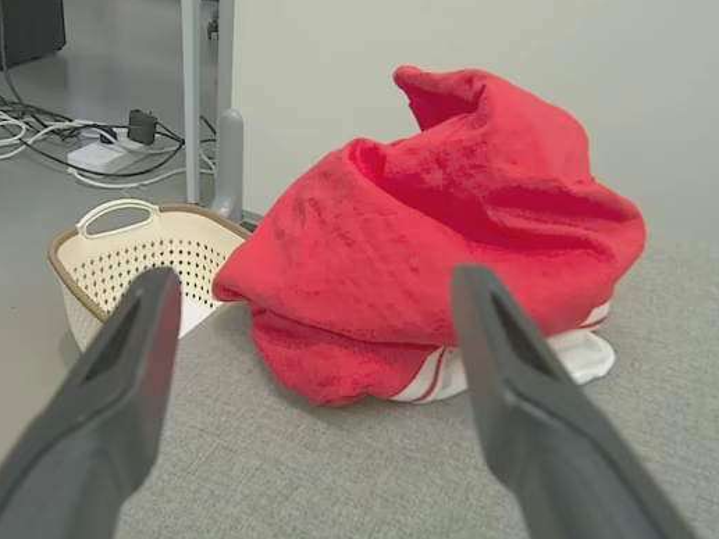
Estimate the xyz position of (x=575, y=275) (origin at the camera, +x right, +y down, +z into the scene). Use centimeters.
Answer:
(9.0, 0.2, 29.0)

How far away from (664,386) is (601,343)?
3.5 cm

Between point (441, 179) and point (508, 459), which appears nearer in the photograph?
point (508, 459)

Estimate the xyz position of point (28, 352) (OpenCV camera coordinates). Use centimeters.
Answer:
(-45.7, 11.5, 92.6)

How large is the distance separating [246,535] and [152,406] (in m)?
0.180

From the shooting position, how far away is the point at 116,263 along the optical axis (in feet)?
3.028

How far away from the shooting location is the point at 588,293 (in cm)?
29.0

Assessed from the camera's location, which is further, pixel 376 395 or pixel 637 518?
pixel 376 395

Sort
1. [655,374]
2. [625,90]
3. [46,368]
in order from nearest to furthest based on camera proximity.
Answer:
1. [655,374]
2. [625,90]
3. [46,368]

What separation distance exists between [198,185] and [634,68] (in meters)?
0.813

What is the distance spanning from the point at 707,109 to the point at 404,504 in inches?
27.09

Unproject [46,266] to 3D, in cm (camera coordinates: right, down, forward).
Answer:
(-52.1, -0.6, 111.2)

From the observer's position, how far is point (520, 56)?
33.10 inches

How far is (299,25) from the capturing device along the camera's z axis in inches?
37.39

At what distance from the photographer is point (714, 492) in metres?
0.278

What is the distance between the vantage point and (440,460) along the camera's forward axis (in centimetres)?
28.5

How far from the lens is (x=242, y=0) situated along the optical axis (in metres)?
0.968

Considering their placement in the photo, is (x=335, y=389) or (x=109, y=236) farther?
(x=109, y=236)

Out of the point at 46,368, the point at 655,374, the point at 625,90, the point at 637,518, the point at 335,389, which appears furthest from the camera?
the point at 46,368

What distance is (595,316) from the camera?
1.182 ft

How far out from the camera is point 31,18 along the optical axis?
2044mm

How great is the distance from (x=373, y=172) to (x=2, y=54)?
2.058 meters
